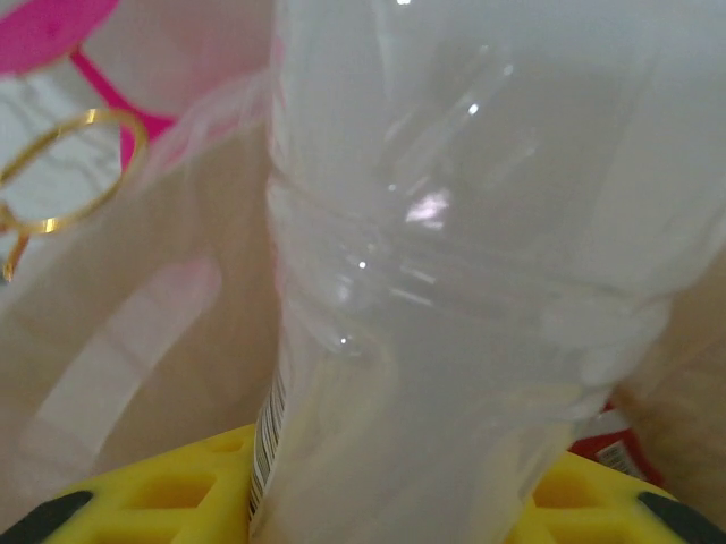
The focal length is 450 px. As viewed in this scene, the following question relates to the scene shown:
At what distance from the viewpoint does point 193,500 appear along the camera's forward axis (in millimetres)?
72

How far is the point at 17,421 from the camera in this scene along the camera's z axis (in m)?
0.12

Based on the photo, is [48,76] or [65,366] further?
[48,76]

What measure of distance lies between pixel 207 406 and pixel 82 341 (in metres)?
0.06

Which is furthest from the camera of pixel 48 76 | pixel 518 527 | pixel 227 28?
pixel 48 76

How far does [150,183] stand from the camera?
0.13 m

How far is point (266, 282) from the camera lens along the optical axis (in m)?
0.17

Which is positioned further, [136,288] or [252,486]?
[136,288]

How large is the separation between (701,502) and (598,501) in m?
0.20

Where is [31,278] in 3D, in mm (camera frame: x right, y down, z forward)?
(-88, 1, 117)

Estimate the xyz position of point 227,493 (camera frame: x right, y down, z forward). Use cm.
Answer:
(-2.0, 3.2, 6.4)

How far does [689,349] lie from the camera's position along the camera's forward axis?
0.551ft

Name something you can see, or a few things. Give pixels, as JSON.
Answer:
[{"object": "clear ribbed plastic bottle", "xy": [454, 227]}]

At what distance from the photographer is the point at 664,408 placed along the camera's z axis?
201mm

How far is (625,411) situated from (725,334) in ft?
0.23

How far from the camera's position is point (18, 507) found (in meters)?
0.12

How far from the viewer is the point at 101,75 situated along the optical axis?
0.22 metres

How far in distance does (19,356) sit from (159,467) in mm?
74
